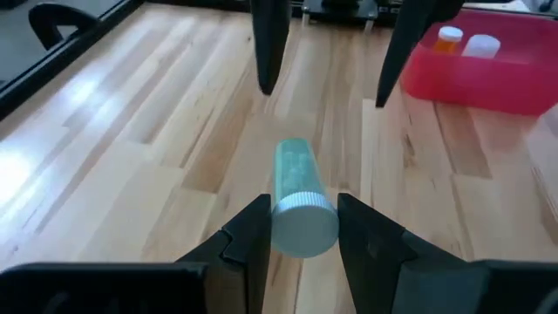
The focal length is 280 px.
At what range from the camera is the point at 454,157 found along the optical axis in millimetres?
306

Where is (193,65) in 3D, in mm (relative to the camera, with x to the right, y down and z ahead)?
(-126, -135, 407)

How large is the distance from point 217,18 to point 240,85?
0.670 ft

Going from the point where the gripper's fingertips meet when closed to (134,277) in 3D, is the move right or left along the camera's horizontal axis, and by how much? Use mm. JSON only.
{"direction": "left", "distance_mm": 28}

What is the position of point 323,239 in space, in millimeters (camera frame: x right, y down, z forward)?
(15, 29, 102)

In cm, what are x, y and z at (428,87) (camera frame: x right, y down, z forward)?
(18.4, -8.9, 35.1)

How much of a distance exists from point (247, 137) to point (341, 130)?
4.29 inches

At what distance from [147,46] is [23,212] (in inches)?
11.47

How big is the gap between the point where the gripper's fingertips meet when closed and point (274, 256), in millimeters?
140

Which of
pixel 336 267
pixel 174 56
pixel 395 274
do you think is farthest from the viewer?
pixel 174 56

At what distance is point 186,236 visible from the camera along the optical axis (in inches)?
9.59

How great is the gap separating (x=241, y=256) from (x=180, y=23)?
1.727ft

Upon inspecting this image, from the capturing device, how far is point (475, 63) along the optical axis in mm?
312

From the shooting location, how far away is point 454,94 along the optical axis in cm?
35.0

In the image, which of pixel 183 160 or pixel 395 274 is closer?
pixel 395 274

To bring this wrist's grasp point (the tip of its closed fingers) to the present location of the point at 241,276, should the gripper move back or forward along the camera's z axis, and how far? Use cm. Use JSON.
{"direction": "back", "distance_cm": 5.4}

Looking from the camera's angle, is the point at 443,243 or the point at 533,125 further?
the point at 533,125

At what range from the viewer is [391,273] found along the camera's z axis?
63 millimetres

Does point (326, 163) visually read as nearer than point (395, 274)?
No

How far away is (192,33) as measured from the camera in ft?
1.533

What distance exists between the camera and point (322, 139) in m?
0.318

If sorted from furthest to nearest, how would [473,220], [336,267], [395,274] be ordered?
[473,220] > [336,267] > [395,274]

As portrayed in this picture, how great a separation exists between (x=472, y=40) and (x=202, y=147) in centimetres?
34.6

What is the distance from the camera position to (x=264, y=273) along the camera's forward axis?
0.284 feet

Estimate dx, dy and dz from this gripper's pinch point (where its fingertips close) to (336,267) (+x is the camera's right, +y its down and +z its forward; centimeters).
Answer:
(3.6, 6.9, 12.0)

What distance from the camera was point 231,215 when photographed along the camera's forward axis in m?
0.257
